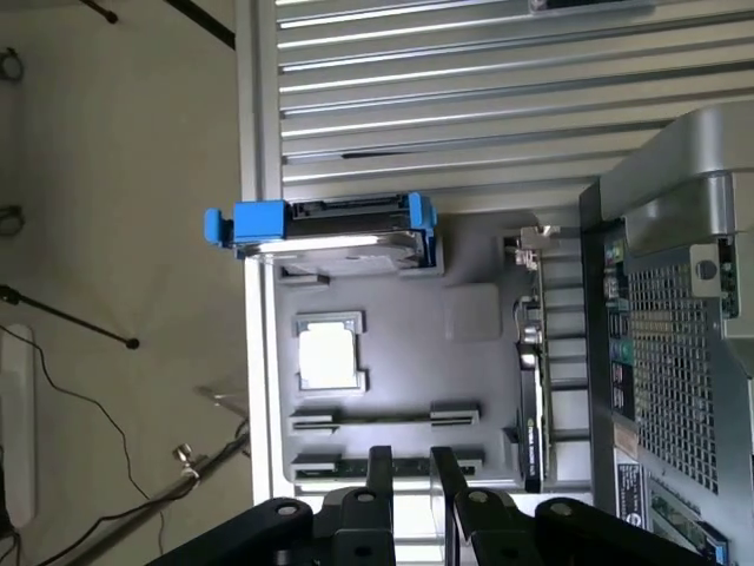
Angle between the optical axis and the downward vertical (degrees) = 10
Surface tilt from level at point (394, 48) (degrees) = 0
